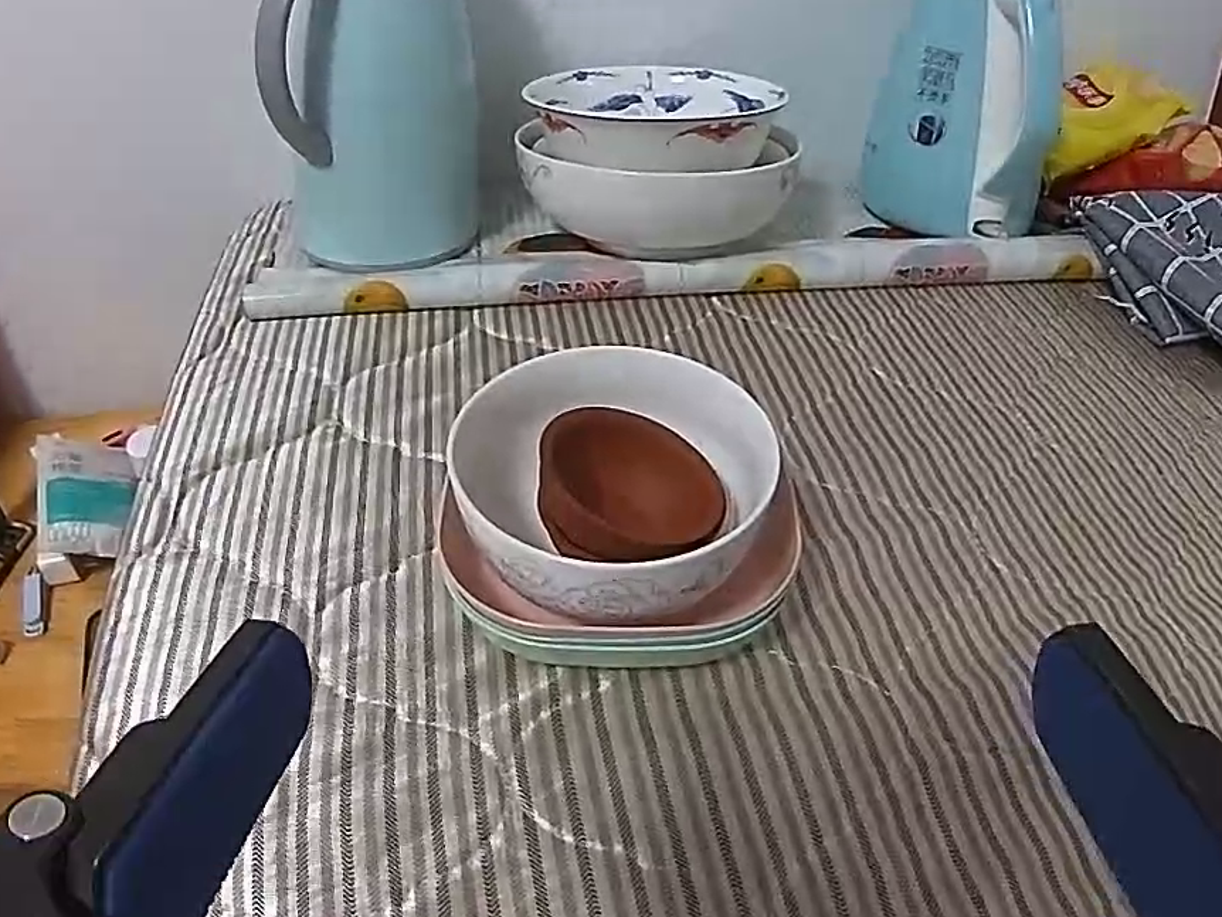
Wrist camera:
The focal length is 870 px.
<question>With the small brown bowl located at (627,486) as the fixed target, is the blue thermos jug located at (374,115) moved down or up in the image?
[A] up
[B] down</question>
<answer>[B] down</answer>
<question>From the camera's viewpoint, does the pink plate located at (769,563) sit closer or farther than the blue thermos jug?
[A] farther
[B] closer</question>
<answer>[B] closer</answer>
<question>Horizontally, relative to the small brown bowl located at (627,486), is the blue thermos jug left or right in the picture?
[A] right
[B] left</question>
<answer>[B] left</answer>
